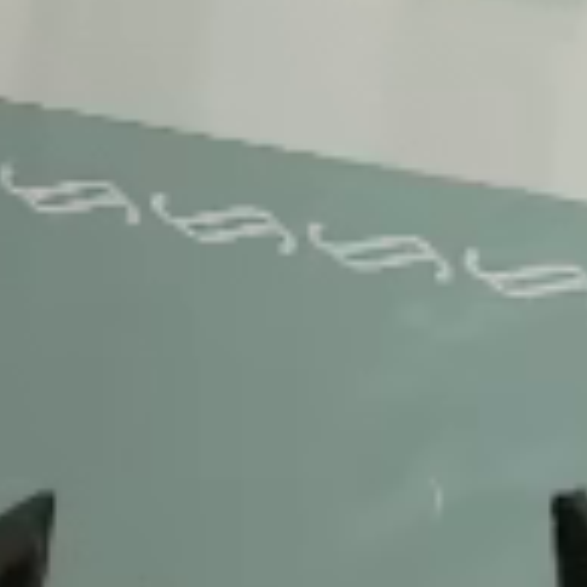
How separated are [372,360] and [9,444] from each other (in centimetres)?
9.0

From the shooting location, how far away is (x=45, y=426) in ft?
1.101

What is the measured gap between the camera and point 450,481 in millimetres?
333

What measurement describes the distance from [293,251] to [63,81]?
0.216ft

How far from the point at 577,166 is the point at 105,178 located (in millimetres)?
109

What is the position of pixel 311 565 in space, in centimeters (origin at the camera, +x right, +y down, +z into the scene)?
(0.4, 6.6, 33.9)

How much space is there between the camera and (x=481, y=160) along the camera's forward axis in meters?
0.316

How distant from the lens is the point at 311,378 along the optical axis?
33.0cm

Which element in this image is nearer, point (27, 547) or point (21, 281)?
point (27, 547)

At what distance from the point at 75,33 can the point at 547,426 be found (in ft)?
0.470

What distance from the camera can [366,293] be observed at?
32.5 cm

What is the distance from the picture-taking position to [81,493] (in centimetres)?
33.8

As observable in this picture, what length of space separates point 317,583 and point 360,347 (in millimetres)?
60

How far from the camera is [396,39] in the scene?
311 mm

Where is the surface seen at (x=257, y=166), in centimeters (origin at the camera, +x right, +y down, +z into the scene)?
(-0.8, -2.9, 32.0)

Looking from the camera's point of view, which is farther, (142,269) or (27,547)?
(142,269)

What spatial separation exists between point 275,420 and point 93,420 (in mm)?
44

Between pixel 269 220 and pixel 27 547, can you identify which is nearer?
pixel 27 547

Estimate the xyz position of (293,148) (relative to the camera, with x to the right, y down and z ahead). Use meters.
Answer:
(0.000, -0.033, 0.318)

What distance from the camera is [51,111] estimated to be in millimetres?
320

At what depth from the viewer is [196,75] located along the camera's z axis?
31.6 centimetres
